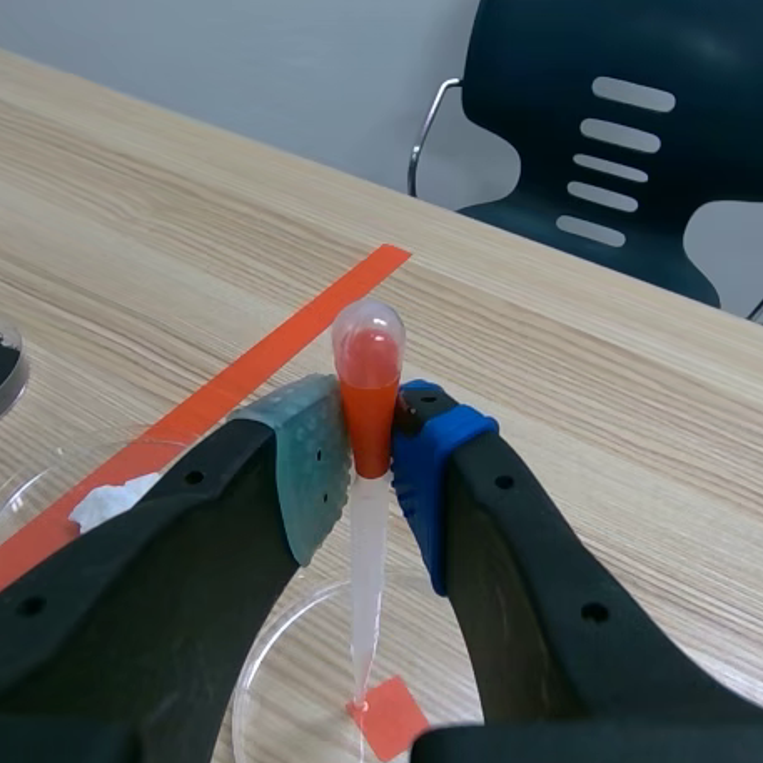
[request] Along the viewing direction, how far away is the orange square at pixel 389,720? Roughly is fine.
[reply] 200 millimetres
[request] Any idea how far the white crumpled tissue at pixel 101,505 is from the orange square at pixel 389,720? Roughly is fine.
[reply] 123 millimetres
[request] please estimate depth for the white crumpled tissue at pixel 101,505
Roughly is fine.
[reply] 227 millimetres
